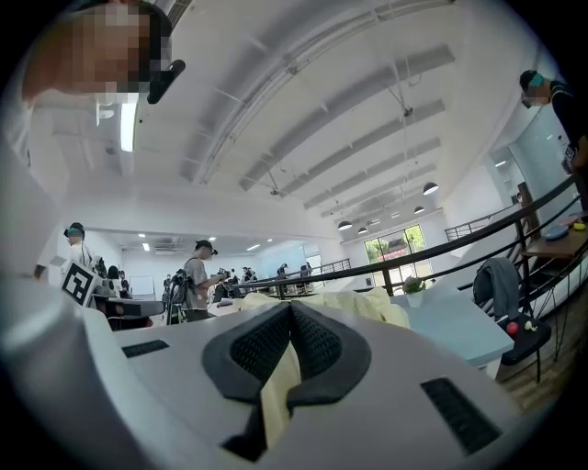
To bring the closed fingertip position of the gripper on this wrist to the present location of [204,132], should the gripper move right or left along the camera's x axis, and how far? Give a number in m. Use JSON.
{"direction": "left", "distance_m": 1.539}

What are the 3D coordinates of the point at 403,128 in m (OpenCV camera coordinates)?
(2.754, -2.610, 2.449)

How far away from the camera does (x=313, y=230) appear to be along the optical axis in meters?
5.881

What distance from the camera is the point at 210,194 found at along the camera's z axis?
10.561ft

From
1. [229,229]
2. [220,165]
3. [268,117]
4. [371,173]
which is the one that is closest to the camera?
[268,117]

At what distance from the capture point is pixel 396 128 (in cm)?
245.9

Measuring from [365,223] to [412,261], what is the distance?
18.200 feet

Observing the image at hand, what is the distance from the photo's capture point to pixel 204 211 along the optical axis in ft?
9.873

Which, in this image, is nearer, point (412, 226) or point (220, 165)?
point (220, 165)

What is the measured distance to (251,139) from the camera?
239.2 cm

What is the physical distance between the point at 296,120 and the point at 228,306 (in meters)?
3.395

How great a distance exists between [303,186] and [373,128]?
2.723 m

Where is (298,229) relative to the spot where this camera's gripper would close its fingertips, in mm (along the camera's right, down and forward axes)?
(161, -157, 5095)

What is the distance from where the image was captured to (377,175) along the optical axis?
4.220 meters

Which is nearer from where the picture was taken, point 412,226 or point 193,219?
point 193,219

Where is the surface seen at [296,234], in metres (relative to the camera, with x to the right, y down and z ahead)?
(0.083, 0.067, 5.058)

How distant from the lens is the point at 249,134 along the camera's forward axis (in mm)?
2257

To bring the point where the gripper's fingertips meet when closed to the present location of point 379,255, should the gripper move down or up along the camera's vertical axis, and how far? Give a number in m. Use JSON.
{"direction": "down", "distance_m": 0.980}

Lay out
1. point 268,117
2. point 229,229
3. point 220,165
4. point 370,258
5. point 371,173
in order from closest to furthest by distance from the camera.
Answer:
point 268,117 → point 220,165 → point 229,229 → point 371,173 → point 370,258

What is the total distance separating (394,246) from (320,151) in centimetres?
503.8

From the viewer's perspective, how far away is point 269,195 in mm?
4530

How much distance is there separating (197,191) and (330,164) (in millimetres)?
3585

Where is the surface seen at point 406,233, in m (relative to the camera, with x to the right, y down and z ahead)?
(4.952, 0.040, 5.146)

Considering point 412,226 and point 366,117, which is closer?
point 366,117

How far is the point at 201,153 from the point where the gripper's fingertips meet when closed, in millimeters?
3237

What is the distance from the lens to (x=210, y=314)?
1422 mm

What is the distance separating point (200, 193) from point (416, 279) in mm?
4083
